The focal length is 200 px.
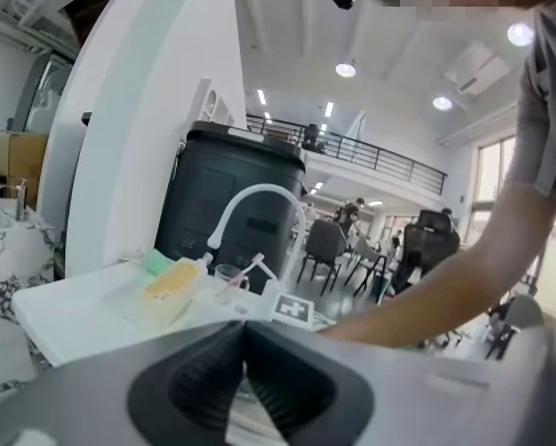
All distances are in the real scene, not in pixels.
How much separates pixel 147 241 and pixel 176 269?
0.238 m

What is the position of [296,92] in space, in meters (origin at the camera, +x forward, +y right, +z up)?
(5.483, 0.675, 3.869)

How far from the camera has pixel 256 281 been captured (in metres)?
0.792

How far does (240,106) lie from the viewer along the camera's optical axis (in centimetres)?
314.6

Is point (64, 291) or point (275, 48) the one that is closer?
point (64, 291)

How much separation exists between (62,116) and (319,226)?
244.0 centimetres

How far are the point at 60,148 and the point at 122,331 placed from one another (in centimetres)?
134.5

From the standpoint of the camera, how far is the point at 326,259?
221.8cm

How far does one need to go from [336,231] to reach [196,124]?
1800 mm

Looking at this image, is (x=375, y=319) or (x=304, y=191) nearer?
(x=375, y=319)

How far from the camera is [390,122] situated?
551.5 cm

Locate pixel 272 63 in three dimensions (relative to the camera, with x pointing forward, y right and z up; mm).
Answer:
(5111, 21, 4736)

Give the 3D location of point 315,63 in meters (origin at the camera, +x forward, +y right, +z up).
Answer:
(5.022, 1.256, 4.587)

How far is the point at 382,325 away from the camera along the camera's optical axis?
285mm

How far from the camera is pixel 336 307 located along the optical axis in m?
2.115

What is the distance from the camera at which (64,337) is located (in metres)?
0.190

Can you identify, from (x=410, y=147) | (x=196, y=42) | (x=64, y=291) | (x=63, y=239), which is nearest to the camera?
(x=64, y=291)

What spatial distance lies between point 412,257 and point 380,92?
5.648m

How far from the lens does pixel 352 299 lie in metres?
2.464

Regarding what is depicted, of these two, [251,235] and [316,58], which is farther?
[316,58]

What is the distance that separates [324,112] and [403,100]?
2.465 metres

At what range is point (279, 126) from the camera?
593.8cm

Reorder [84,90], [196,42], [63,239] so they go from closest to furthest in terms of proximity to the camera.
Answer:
[196,42]
[84,90]
[63,239]
